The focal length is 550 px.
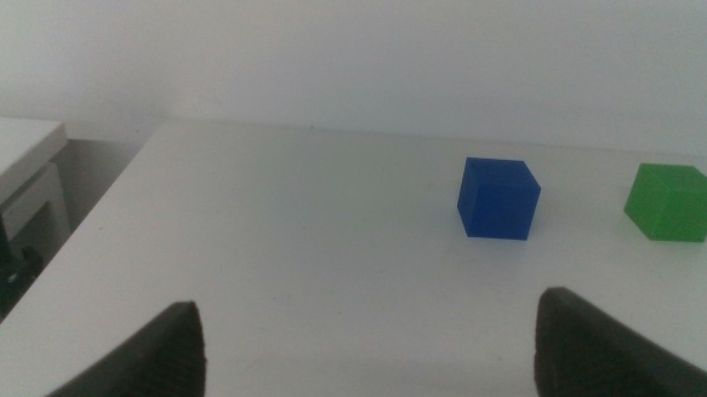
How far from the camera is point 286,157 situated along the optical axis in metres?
0.585

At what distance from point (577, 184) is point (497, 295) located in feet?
0.746

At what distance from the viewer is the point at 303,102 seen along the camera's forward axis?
0.639 m

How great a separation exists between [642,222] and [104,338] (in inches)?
17.32

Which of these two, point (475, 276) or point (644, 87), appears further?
point (644, 87)

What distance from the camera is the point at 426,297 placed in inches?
15.40

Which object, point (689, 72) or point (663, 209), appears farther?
point (689, 72)

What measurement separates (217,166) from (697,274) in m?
0.440

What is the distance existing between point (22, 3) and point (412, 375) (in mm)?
571

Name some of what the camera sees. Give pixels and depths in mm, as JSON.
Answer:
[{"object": "pale shelf", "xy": [11, 159], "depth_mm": 557}]

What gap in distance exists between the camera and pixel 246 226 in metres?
0.463

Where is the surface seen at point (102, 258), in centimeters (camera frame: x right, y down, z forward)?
(-18.7, 4.5, 41.5)

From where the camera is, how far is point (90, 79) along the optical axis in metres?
0.636

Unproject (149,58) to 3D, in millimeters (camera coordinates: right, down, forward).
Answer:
(-228, -157, 622)

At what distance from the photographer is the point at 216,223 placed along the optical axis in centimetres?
46.5

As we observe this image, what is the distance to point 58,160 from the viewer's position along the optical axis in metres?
0.687

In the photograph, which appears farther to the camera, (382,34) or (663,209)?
(382,34)

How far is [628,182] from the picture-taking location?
1.888ft
